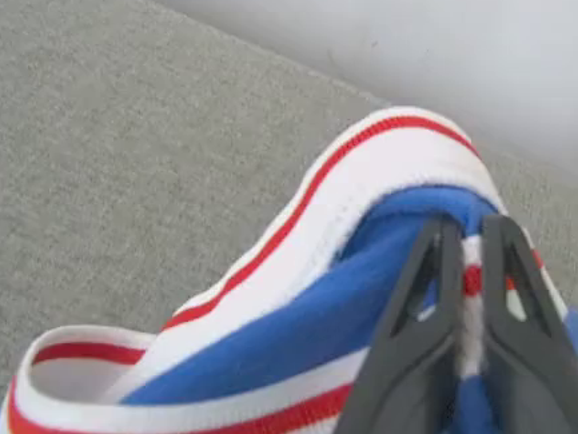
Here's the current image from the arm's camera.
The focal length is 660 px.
> How far apart are the point at x=354, y=227 and the point at x=335, y=119 in real space, point to point? Round it. Tell me briefly.
~7 inches
> The point at x=335, y=119 — depth? Round it. Tell me briefly.
I'd estimate 12 inches.
> Estimate the true distance between the point at x=477, y=106 and the point at x=254, y=8. Round it. Tell me briefly.
About 6 inches, straight-line.
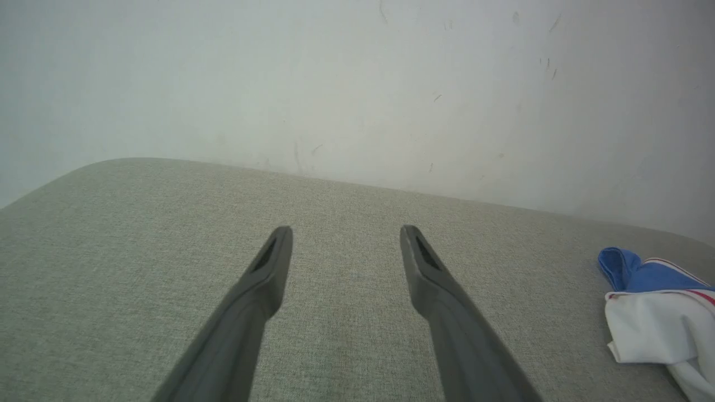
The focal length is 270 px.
> How far apart are the point at x=261, y=214 and the point at x=585, y=194 in real space, point to point? Round it. Tell me briefly.
~25 inches
> The point at x=261, y=214 — depth? Round it. Tell me briefly.
I'd estimate 12 inches.
> Estimate the true distance between the point at x=55, y=329 and the point at x=386, y=129. Round it. Tell me briefly.
About 18 inches, straight-line.
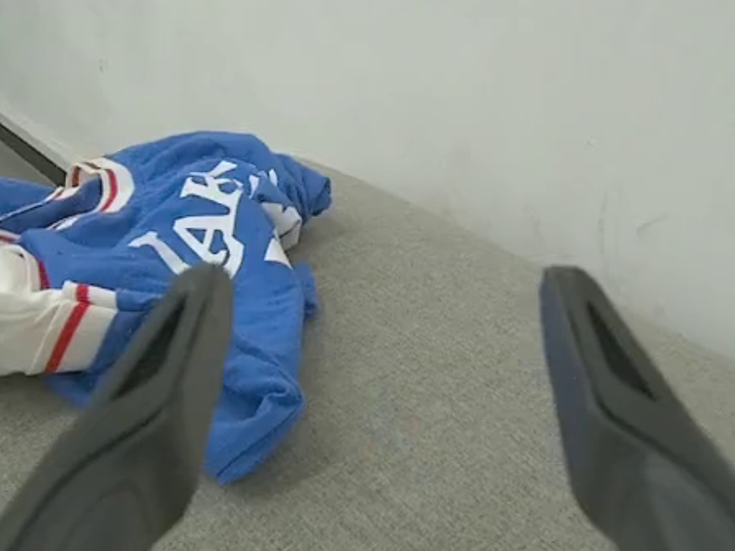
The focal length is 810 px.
> How far apart are the point at x=689, y=276 and the point at x=317, y=289 in real space, point to point? Round it. Tell me briefly.
~11 inches
> The point at x=297, y=455 — depth? Round it. Tell me briefly.
I'd estimate 13 inches.
> Estimate the true distance between the point at x=698, y=220 and the point at x=166, y=241. Round it. Tell me briefly.
About 13 inches, straight-line.
